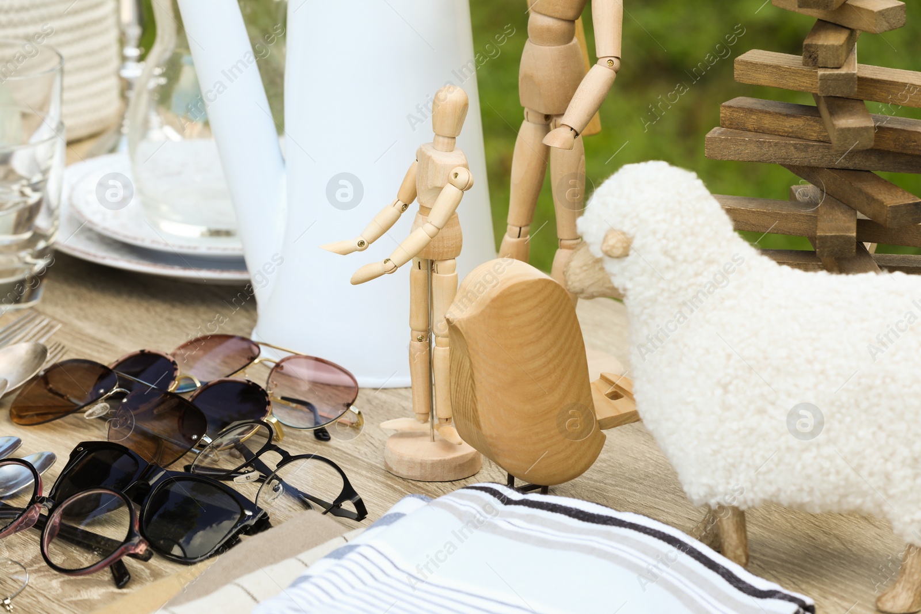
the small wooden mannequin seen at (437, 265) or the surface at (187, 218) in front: the small wooden mannequin seen at (437, 265)
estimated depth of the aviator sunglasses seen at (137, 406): 28.2 inches
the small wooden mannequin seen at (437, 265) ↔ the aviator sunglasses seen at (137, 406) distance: 7.0 inches
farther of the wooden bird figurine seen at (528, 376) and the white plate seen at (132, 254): the white plate
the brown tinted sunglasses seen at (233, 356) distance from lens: 30.9 inches
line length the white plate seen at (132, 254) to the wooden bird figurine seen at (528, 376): 14.7 inches
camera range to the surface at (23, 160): 33.3 inches
